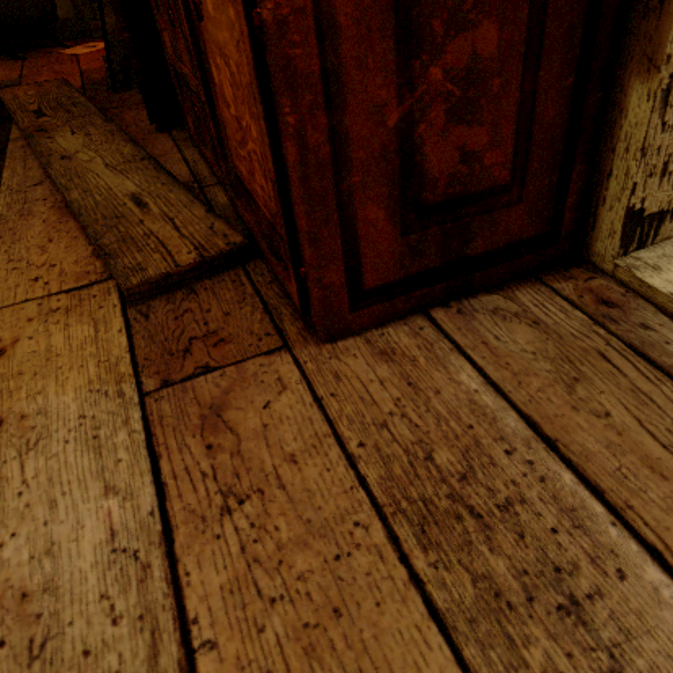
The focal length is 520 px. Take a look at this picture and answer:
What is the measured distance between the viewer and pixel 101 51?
2999 mm

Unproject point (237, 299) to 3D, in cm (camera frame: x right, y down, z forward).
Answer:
(-18, -7, 103)

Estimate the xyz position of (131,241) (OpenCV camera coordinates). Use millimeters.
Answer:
(-423, -200, 1151)

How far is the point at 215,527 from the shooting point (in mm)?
657

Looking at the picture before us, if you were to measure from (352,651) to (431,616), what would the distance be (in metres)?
0.09

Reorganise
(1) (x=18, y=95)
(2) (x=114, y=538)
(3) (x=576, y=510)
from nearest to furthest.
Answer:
(3) (x=576, y=510) → (2) (x=114, y=538) → (1) (x=18, y=95)

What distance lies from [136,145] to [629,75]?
136cm

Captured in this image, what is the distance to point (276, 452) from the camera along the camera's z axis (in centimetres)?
73

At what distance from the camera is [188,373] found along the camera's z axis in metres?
0.88

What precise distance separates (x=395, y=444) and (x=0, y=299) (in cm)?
87

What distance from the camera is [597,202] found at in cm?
93

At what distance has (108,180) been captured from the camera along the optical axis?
1.43m

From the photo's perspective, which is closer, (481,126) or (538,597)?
(538,597)

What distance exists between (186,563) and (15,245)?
0.98m

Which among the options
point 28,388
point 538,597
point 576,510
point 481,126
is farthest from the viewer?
point 28,388

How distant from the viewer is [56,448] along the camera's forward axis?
788mm

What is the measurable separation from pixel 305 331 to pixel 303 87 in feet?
1.35

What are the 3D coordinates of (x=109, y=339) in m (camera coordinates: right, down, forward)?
(-0.39, 0.00, 0.97)

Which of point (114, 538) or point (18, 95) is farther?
point (18, 95)

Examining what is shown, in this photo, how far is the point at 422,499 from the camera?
2.11 feet

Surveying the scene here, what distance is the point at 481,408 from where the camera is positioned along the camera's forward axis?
2.44 ft

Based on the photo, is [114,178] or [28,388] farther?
[114,178]

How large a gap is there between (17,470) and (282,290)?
500 millimetres
